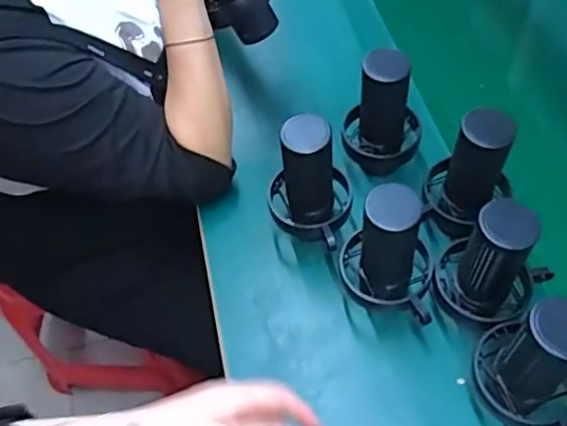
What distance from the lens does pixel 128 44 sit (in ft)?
2.42

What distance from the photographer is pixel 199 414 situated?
0.38m

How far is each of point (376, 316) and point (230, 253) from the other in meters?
0.20

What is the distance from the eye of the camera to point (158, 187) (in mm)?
702

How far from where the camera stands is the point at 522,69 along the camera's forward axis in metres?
1.39

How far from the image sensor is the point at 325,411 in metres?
0.64

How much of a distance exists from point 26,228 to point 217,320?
324 millimetres

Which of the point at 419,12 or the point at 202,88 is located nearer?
the point at 202,88

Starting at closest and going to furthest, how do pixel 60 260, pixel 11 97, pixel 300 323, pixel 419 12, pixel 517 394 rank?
pixel 517 394
pixel 11 97
pixel 300 323
pixel 60 260
pixel 419 12

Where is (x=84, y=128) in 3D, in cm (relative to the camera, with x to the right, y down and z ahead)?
(-21.5, -9.2, 63.6)

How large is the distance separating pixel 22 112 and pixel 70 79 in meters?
0.06

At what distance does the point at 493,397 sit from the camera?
561 mm

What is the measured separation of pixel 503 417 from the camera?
550 mm

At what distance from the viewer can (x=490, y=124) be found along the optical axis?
1.922ft

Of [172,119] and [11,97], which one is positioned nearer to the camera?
[11,97]

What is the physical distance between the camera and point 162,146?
0.70 metres

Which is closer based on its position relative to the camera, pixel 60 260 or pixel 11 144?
pixel 11 144

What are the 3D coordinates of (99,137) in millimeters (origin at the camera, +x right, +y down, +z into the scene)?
(-203, -83, 649)

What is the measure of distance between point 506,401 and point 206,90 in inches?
18.19

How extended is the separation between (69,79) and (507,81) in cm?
112.4

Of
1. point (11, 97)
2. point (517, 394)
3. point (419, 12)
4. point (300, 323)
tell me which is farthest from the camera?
point (419, 12)

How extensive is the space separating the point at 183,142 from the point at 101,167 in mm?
98

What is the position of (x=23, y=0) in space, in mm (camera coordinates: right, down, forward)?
(-280, -229, 633)
